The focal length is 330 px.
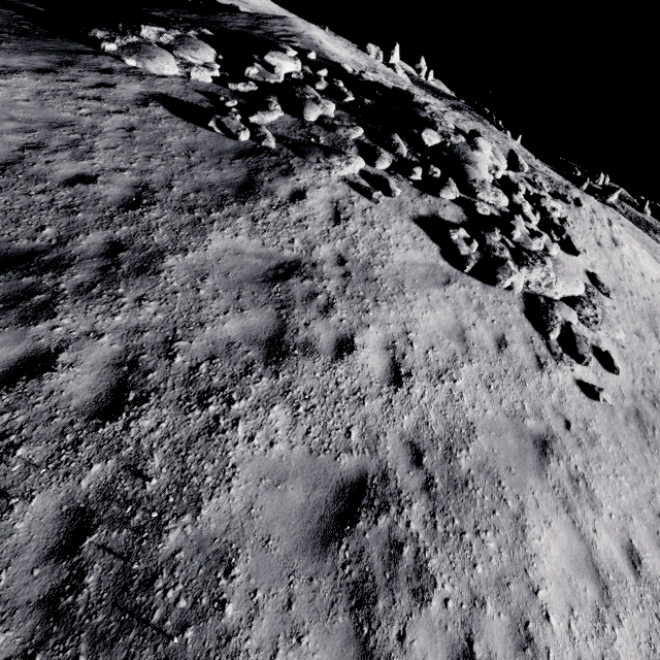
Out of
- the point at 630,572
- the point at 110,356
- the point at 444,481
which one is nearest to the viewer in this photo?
the point at 110,356

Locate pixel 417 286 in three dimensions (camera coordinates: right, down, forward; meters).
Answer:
(1.98, -1.00, 7.52)

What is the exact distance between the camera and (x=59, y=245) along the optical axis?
520 centimetres

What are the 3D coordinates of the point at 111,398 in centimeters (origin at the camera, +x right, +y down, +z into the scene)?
(-261, 82, 396)

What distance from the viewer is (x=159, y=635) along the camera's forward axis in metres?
2.83

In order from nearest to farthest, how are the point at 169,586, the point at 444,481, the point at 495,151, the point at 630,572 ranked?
the point at 169,586 → the point at 444,481 → the point at 630,572 → the point at 495,151

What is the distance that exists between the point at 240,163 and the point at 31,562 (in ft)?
26.0

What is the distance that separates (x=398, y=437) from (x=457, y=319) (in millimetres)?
3520

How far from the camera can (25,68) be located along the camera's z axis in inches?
305

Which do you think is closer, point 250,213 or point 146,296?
point 146,296

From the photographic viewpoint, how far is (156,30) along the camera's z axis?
10.7 metres

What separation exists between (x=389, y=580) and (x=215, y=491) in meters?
2.20

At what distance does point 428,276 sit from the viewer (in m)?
7.91

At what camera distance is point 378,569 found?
3.75 metres

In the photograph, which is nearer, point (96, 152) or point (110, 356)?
point (110, 356)

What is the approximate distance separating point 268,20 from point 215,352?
20793mm

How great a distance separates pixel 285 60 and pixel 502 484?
14289 mm

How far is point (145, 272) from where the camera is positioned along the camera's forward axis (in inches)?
208

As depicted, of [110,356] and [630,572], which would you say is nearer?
[110,356]

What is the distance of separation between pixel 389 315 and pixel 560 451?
13.6ft

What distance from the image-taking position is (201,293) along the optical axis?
17.7 ft

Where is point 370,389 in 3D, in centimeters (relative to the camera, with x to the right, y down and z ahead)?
(66, 97, 538)

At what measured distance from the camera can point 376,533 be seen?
400 centimetres
